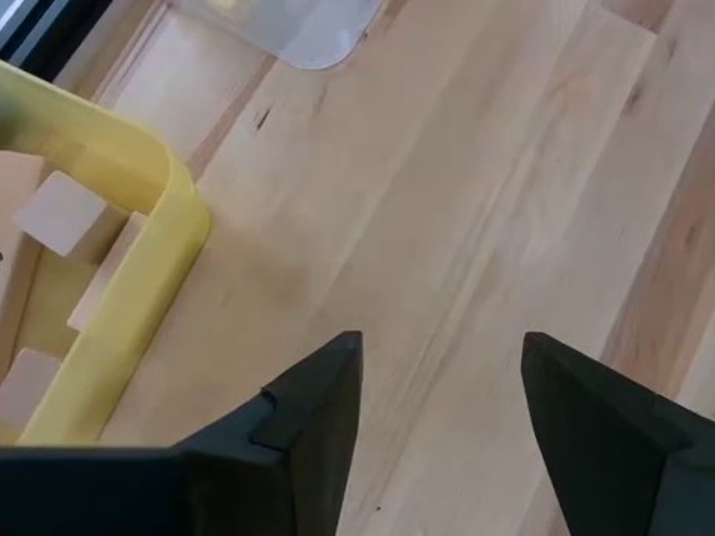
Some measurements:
Operator: Between the point at [484, 42] and the yellow tub at [127, 302], what's the distance?
Robot: 22.2 centimeters
Operator: Between the point at [329, 88] and the point at [651, 398], what's the distance?
Robot: 23.3 centimeters
Operator: Between the point at [285, 328] and the point at [297, 116], what's the distance?
Robot: 11.1 centimeters
Operator: Between the point at [581, 483] and the point at [32, 401], what's the distance?
Robot: 21.9 centimeters
Operator: Tell me if the point at [297, 116] is nearer to the camera than 20 centimeters. (yes/no)
Robot: no
